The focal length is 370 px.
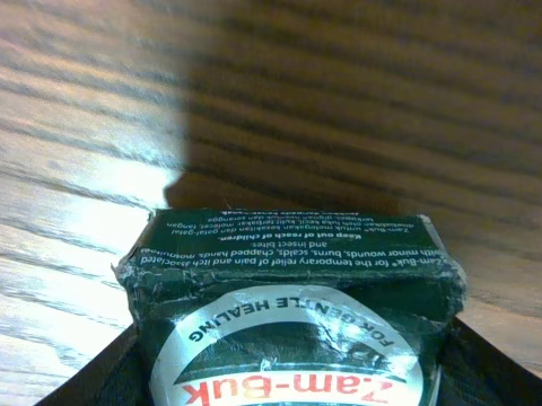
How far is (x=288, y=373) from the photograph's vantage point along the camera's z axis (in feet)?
0.22

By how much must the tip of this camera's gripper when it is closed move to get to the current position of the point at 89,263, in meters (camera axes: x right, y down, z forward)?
(-0.050, -0.018, 0.004)

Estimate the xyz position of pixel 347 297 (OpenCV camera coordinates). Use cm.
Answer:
(1.3, 1.6, 6.4)

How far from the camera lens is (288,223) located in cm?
7.5

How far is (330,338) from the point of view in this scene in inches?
2.58

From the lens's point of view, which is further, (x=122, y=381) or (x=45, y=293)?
(x=45, y=293)

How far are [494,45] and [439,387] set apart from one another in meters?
0.07

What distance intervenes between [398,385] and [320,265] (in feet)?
0.10

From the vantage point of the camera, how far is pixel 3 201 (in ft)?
0.30

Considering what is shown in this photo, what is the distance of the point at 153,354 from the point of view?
2.64 inches

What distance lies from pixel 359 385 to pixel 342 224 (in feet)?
0.10

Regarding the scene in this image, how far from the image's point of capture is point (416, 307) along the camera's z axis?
0.213ft

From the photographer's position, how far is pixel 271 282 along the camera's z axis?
2.49 inches

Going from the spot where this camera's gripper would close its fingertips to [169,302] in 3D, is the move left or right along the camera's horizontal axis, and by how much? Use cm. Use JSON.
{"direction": "left", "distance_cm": 1.9}

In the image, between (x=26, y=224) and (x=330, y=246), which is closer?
(x=330, y=246)

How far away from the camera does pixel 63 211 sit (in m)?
0.09

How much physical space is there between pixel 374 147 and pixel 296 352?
1.94 inches

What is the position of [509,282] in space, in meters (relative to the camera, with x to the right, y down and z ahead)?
(0.067, 0.022, 0.101)

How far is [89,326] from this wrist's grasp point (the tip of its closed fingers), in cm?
5.6

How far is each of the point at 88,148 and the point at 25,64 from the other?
21 mm

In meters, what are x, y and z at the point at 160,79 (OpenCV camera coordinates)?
(-0.024, -0.027, 0.081)

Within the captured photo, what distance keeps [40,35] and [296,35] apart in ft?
0.18

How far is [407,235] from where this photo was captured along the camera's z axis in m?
0.07
